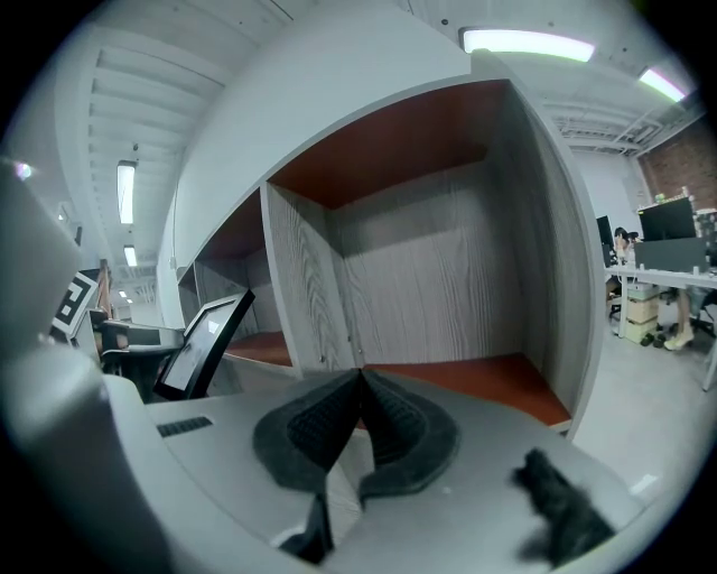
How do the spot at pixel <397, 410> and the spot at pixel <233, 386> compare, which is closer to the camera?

the spot at pixel <397, 410>

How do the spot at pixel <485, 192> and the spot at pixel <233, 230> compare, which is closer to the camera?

the spot at pixel <485, 192>

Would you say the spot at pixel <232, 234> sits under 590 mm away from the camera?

yes

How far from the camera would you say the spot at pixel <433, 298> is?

219 mm

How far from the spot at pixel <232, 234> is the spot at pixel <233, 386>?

626 mm

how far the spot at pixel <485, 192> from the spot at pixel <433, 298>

158 mm

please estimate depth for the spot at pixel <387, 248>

237 mm

